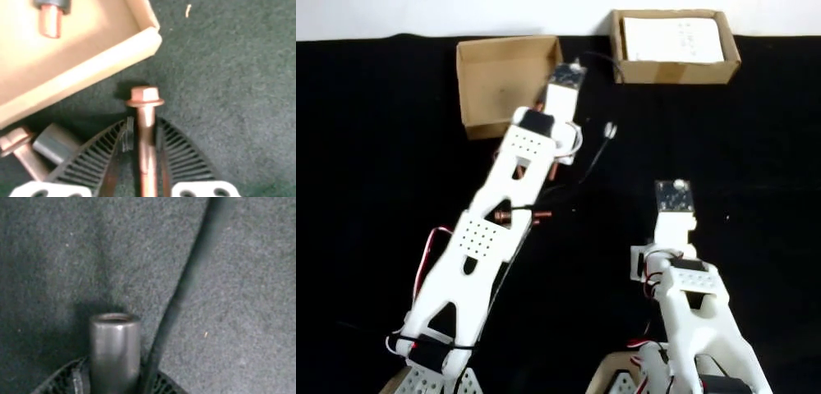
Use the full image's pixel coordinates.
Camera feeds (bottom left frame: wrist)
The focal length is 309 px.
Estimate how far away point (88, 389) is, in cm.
11.4
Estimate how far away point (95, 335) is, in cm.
10.4
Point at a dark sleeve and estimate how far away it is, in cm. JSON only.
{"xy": [113, 361], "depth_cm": 10.5}
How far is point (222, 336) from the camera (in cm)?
12.2
